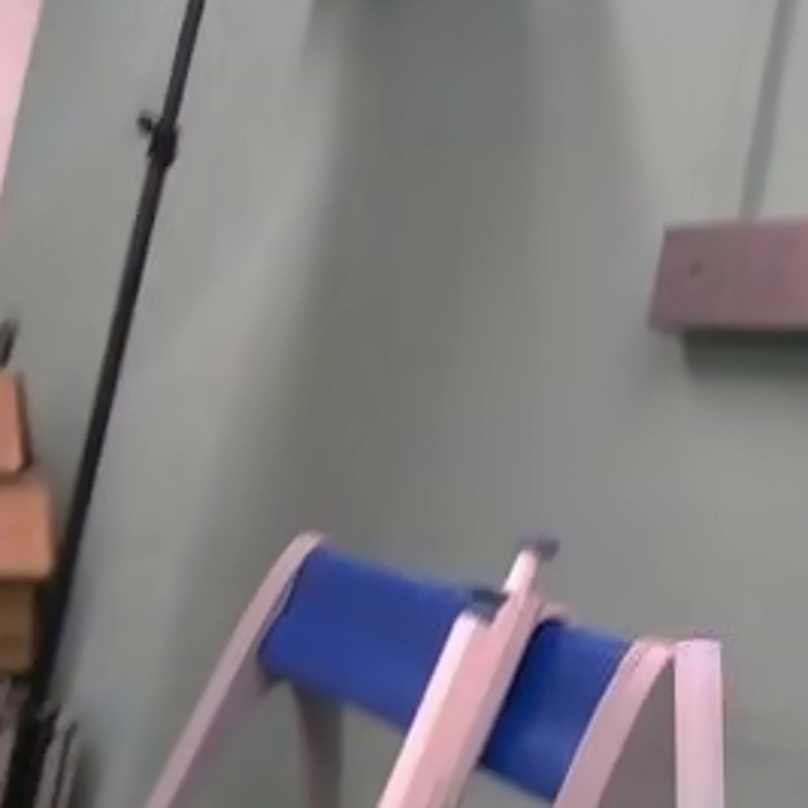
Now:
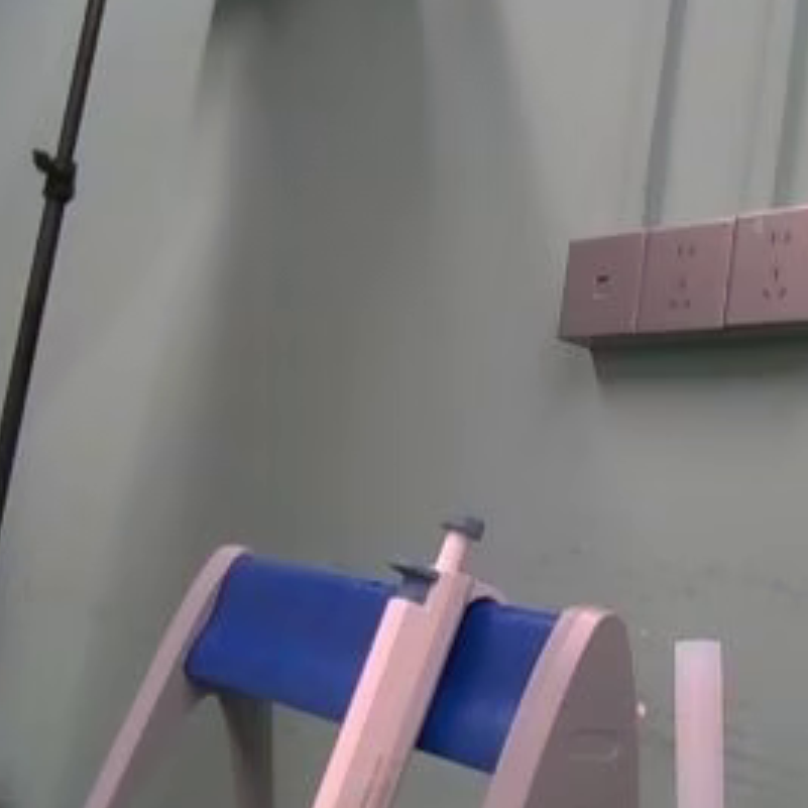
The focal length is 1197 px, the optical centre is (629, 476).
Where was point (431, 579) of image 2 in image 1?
[500, 599]
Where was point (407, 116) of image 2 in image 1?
[507, 87]
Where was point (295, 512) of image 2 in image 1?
[379, 482]
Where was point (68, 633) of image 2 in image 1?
[158, 584]
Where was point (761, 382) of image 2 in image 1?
out of view
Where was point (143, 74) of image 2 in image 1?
[251, 32]
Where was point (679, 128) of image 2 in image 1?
[784, 114]
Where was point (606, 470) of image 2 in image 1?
[691, 463]
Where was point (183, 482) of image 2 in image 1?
[273, 444]
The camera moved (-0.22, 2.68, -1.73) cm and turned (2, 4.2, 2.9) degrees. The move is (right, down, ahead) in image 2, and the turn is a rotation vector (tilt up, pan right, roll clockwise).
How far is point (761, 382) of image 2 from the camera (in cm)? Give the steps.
Match in image 1: out of view, so can't triangulate
Depth ≈ 89.4 cm
